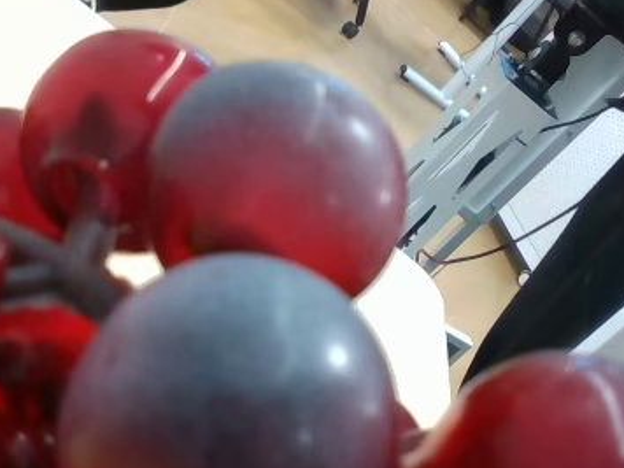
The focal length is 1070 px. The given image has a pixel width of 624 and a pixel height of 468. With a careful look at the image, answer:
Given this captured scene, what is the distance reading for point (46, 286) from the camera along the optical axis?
0.097 meters

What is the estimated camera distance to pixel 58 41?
0.637 metres

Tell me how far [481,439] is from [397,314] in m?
0.616

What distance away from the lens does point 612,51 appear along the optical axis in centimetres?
103.5

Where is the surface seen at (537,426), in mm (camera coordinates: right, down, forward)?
(15, 13, 72)

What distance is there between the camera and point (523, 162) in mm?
1098

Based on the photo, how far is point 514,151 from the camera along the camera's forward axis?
1.082m

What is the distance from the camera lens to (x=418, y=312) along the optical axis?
714 mm

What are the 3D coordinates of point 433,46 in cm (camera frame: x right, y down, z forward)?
(48.0, -74.1, 422.6)

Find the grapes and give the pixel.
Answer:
(209, 390)

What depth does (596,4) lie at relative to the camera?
1006 millimetres

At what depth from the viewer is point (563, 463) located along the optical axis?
0.069 metres

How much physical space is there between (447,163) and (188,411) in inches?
40.42
